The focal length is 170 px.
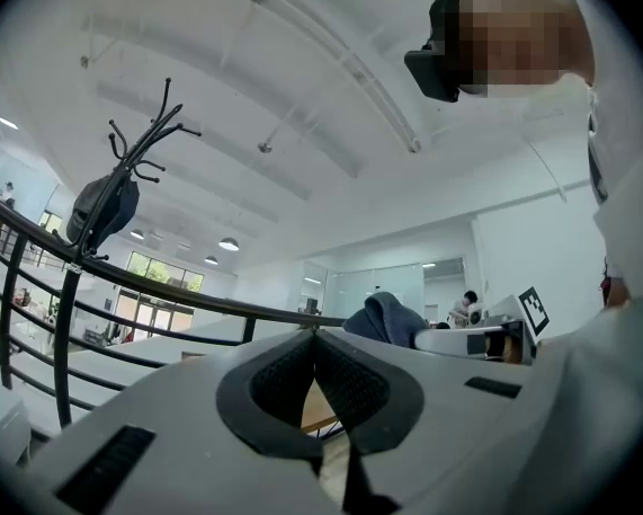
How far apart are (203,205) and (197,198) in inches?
13.94

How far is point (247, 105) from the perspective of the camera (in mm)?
2462

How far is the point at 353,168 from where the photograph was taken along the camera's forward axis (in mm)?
3955

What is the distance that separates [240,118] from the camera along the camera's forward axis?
2.766 m

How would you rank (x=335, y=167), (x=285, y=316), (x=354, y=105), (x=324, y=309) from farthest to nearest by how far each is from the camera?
(x=324, y=309), (x=335, y=167), (x=354, y=105), (x=285, y=316)

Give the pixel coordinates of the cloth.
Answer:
[385,317]

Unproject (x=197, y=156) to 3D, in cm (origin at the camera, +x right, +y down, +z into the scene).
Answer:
(-330.4, -270.8, 348.0)

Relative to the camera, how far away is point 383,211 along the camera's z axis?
3.284 meters

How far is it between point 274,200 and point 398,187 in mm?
3803

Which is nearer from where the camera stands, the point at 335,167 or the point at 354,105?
the point at 354,105

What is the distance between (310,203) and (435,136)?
372.1 centimetres

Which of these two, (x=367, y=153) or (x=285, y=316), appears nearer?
(x=285, y=316)

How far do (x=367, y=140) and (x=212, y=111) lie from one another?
3.425 m

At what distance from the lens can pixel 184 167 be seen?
3742 mm

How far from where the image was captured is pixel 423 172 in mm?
2844

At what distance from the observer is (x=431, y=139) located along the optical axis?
8.656 ft

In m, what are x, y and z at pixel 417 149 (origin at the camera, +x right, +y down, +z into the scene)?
(1.994, -2.205, 2.888)

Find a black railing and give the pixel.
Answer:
(65, 311)

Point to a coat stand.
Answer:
[126, 165]

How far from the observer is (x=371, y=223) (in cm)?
342.7
